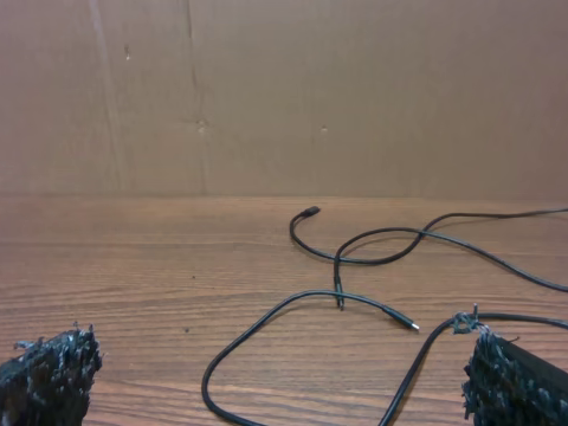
What's the depth of the surface at (523, 330) in this frame? Report lengths in cm. Just the number.

35.0

Is the distance from the camera to the surface at (404, 370) smaller than the distance from the camera to the surface at (501, 32)?

Yes.

So how far away from us is the surface at (488, 301) in this picture? Report lengths in cm. Just the number.

38.9

How far away from the viewer does the surface at (463, 60) sit? Report lengths in cm. Just the number.

53.3

am i right that the surface at (350, 99) is further from camera than the surface at (536, 386)

Yes.

How far is the surface at (404, 370) located from the surface at (488, 301)? Report lengths in cm. Just the number.

13.9

